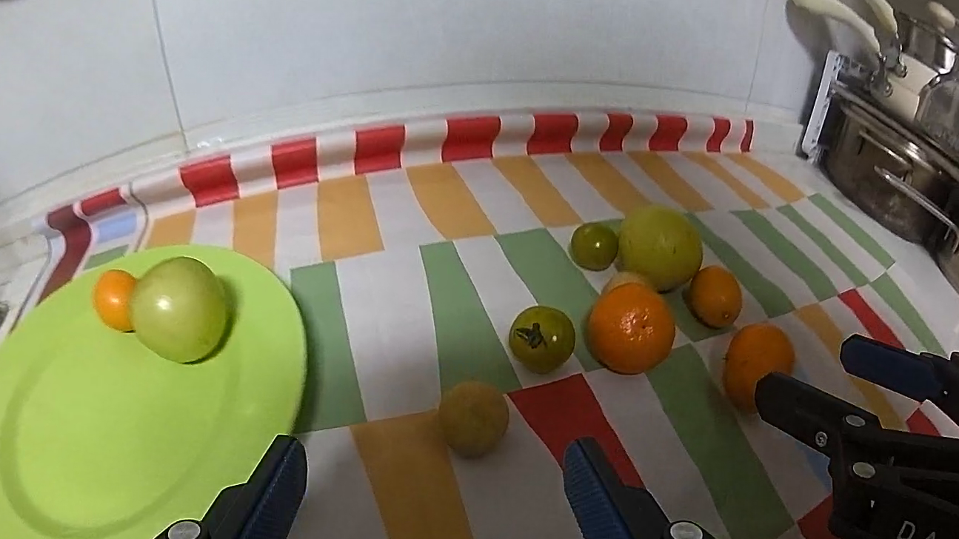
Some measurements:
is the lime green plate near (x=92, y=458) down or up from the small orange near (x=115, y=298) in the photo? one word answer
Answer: Down.
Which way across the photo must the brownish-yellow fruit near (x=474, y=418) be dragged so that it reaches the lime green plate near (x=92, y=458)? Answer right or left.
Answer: Left.
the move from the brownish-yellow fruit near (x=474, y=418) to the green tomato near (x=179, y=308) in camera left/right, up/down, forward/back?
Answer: Left by 0.129 m, up by 0.042 m, forward by 0.015 m.
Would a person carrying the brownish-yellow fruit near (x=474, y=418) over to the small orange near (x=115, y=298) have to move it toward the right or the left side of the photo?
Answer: Left.
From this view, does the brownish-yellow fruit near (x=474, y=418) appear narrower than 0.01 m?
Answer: No.
